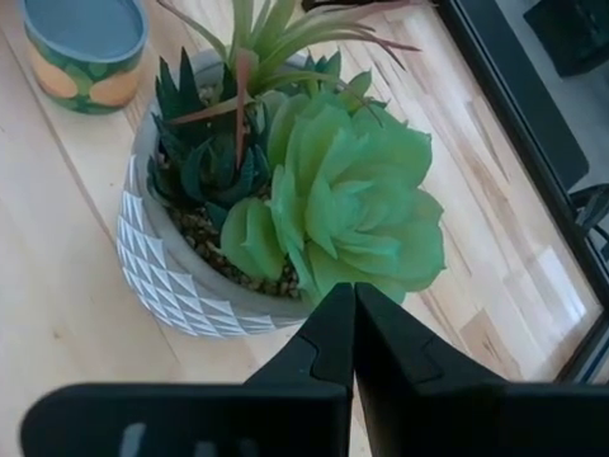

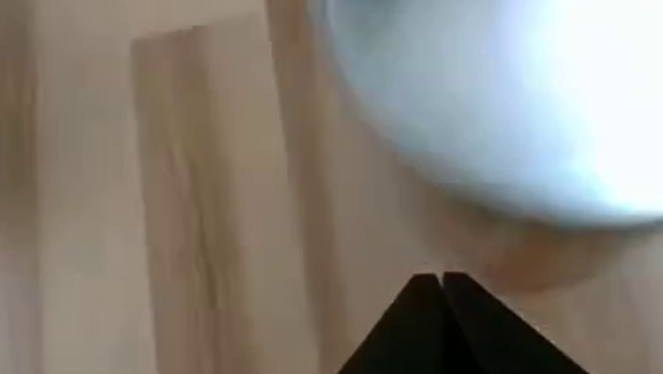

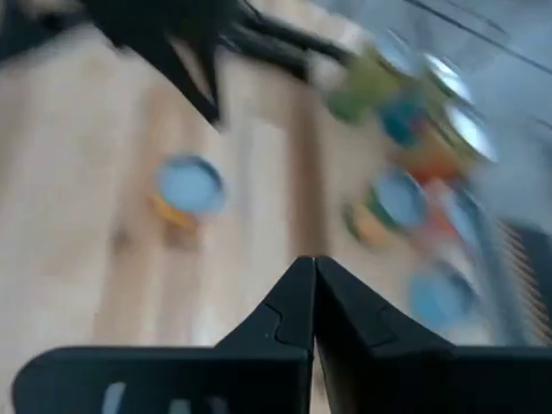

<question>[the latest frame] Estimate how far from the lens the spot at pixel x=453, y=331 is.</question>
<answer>0.411m</answer>
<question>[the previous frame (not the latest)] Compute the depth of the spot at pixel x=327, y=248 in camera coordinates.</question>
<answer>0.175m</answer>
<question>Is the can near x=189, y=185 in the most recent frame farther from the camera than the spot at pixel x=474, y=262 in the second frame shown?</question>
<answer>Yes</answer>
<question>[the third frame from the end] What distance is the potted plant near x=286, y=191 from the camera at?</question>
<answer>0.142m</answer>
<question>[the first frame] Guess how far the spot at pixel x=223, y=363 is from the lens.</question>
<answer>0.271m</answer>
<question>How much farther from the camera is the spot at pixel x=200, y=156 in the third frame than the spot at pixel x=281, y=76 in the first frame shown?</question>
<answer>0.245m</answer>
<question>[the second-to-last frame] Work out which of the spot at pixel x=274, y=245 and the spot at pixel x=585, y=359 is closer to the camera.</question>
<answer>The spot at pixel x=585, y=359</answer>
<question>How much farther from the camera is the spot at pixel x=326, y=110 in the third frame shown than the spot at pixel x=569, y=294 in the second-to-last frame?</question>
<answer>0.313m</answer>
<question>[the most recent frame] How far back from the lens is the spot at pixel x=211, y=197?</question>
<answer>0.391m</answer>
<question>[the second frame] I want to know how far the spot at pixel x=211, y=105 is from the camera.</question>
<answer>0.192m</answer>
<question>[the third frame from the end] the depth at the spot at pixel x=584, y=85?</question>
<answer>2.320m</answer>
